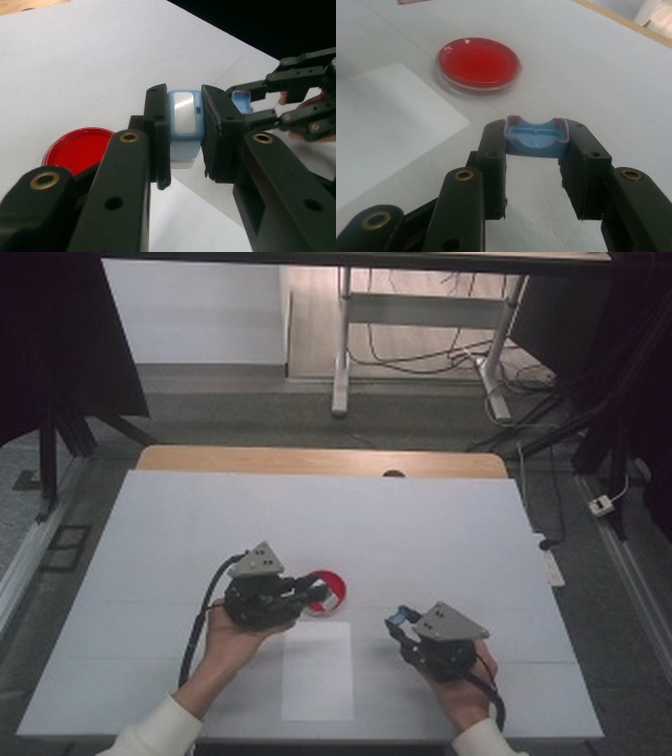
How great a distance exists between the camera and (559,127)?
0.09 metres

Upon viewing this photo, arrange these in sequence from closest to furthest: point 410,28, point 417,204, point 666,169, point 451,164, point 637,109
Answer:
point 417,204 < point 451,164 < point 666,169 < point 637,109 < point 410,28

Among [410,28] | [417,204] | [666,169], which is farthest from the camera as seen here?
[410,28]

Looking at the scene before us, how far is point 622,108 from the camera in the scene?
0.22 m

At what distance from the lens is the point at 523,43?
274 millimetres

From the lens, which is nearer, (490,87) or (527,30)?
(490,87)

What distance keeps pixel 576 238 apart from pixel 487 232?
5.3 centimetres

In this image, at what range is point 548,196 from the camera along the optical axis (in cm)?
15.0

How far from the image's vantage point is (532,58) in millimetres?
257

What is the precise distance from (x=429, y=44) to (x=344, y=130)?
12.6 cm

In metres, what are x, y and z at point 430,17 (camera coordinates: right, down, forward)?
(-0.090, -0.134, 0.284)

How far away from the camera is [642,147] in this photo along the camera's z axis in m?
0.19

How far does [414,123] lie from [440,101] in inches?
1.19

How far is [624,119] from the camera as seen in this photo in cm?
21.2

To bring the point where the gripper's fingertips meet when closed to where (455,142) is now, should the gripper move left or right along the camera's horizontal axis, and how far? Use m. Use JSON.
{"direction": "left", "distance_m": 0.049}

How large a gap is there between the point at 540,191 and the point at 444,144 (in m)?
0.07

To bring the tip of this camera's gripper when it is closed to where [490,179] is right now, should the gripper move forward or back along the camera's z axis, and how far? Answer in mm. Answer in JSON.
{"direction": "back", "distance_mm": 47}

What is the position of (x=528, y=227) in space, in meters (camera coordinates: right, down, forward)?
(0.015, 0.061, 0.136)

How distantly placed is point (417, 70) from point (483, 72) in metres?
0.06

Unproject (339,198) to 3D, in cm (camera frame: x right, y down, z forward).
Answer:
(-9.3, 4.2, 13.3)

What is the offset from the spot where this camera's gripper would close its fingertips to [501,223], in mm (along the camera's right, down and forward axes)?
(-15, 51, 24)

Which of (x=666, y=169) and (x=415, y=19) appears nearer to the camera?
(x=666, y=169)

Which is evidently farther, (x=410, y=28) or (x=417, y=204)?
(x=410, y=28)

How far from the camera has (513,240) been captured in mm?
130

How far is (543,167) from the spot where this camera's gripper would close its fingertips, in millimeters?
60

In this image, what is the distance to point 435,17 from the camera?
0.29 metres

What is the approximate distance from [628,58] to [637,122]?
0.392 ft
